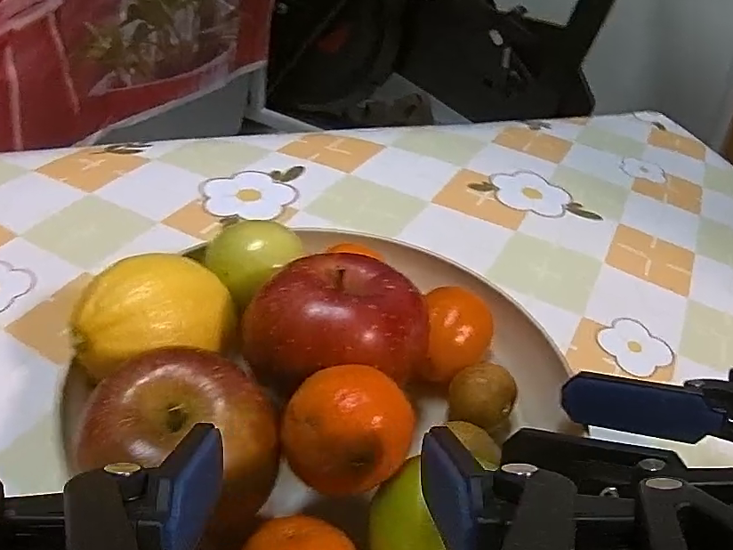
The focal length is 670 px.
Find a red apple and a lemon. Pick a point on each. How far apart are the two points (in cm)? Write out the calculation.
Red apple: pixel (337, 319), depth ≈ 21.9 cm
Lemon: pixel (150, 314), depth ≈ 22.1 cm
Difference in the image plane ≈ 6.3 cm
Depth difference = 22.1 - 21.9 = 0.2 cm
Total distance = √(difference in the image plane² + depth difference²) = √(6.3² + 0.2²) = 6.3 cm
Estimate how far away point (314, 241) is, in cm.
31.0
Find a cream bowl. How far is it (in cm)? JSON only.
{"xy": [546, 341], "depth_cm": 26.6}
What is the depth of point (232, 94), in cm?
132.0
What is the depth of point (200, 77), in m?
1.183
